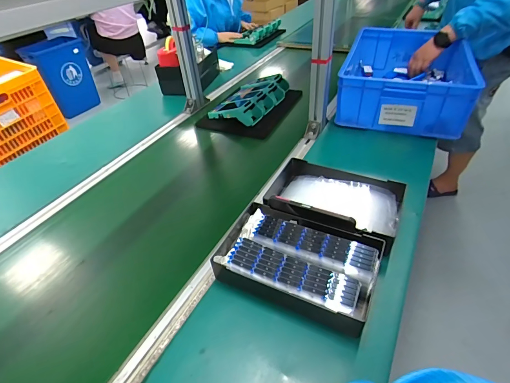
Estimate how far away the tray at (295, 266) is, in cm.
54.3
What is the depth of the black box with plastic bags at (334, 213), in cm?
64.7
